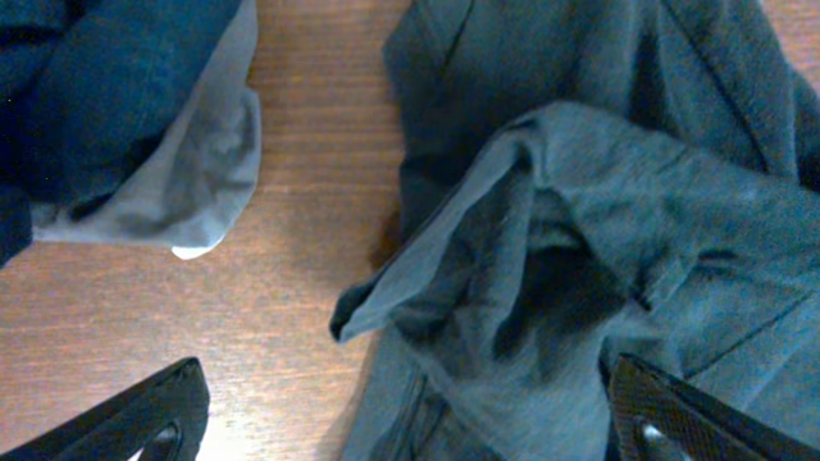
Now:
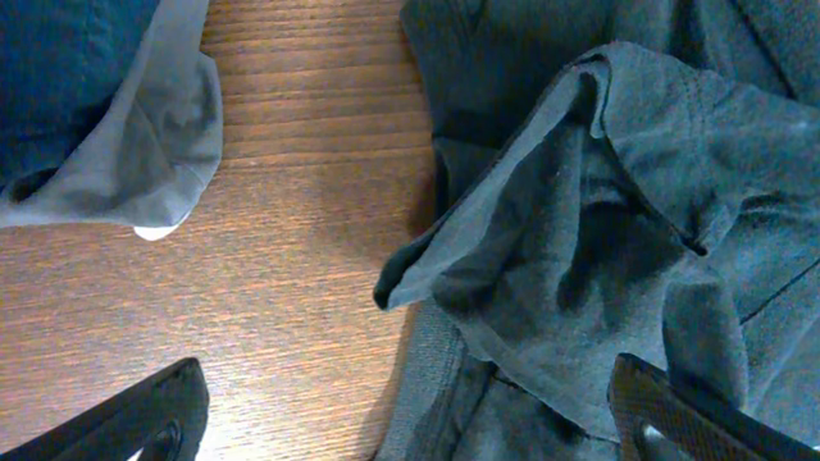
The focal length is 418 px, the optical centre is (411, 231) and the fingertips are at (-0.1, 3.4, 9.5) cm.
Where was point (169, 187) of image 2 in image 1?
[209, 212]
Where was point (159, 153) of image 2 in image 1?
[202, 179]
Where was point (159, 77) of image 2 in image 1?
[209, 108]
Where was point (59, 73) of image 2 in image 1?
[125, 109]
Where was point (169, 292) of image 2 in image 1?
[198, 308]
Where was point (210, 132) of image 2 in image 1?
[248, 160]
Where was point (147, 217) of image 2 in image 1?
[188, 239]
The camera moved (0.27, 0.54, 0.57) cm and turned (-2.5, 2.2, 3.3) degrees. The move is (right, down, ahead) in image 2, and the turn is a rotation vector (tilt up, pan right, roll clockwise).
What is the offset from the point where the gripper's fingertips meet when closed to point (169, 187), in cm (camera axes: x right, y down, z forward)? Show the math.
Match in image 1: (209, 212)
Lens distortion: small
Corrected for the turn = (209, 212) rotated by (2.5, -2.2, -3.3) degrees = (187, 206)
Disparity in y = 206 - 187 = 19 px
Pixels from centre = 206 - 231 = -25 px
Depth = (focal length × move down - pixels from centre × move ahead) / disparity = (418 × 0.54 - (-25) × 0.57) / 19 = (225.72 - (-14.25)) / 19 = 239.97 / 19 = 12.6 cm
Right of the camera = (x - centre x) × depth / focal length = (169 - 411) × 12.6 / 418 = -7.3 cm
Down from the camera = (y - centre y) × depth / focal length = (187 - 231) × 12.6 / 418 = -1.3 cm
From the fingertips = (right, down, depth) - fingertips = (-7.3, -1.3, 12.6) - (-0.1, 3.4, 9.5) = (-7.2, -4.7, 3.1) cm
Between the fingers? no
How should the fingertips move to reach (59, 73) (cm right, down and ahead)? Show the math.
Match in image 1: (125, 109)
Lens distortion: small
Corrected for the turn = (125, 109) rotated by (2.5, -2.2, -3.3) degrees = (89, 103)
Disparity in x = 89 - 59 = 30 px
Pixels from centre = 89 - 411 = -322 px
Depth = (focal length × move right - pixels from centre × move ahead) / disparity = (418 × 0.27 - (-322) × 0.57) / 30 = (112.86 - (-183.54)) / 30 = 296.4 / 30 = 9.9 cm
Right of the camera ≈ -8.5 cm
Down from the camera ≈ -3.8 cm
From the fingertips = (right, down, depth) - fingertips = (-8.5, -3.8, 9.9) - (-0.1, 3.4, 9.5) = (-8.4, -7.2, 0.4) cm
Between the fingers? no
